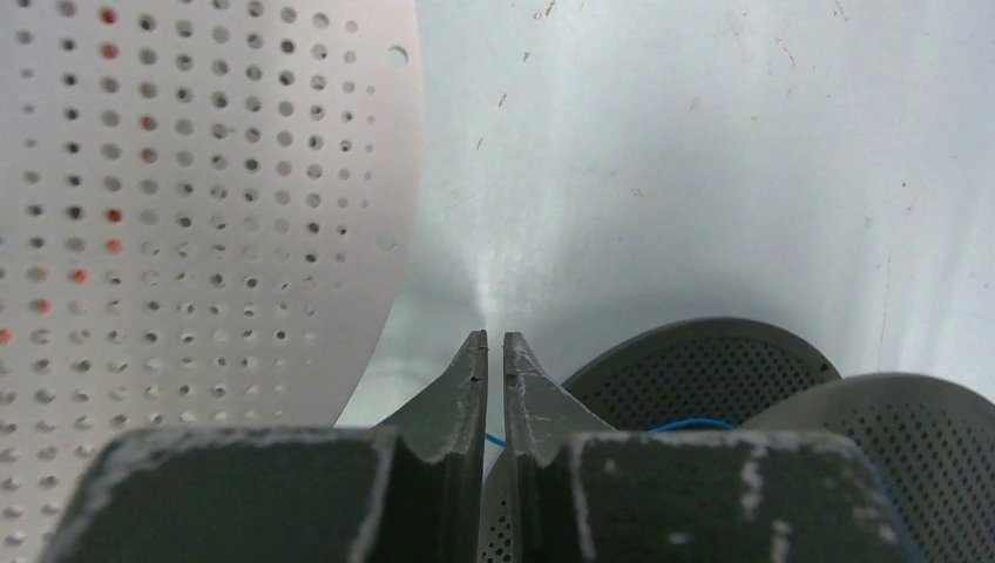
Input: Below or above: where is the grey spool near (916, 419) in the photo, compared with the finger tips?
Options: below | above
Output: below
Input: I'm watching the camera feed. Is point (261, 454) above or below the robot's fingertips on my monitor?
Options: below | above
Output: below
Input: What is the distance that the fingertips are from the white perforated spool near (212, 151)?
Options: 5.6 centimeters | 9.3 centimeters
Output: 9.3 centimeters
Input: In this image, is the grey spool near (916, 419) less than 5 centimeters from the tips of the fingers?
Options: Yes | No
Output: No
